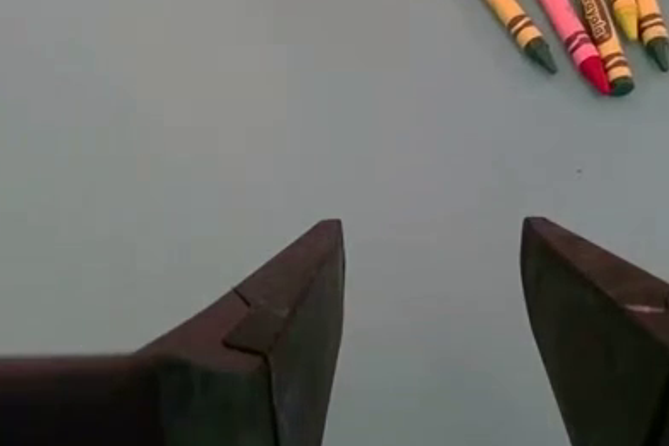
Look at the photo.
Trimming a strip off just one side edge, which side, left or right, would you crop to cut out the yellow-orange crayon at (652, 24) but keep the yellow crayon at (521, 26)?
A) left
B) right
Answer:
B)
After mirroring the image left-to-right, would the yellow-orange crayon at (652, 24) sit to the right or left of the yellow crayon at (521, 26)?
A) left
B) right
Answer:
A)
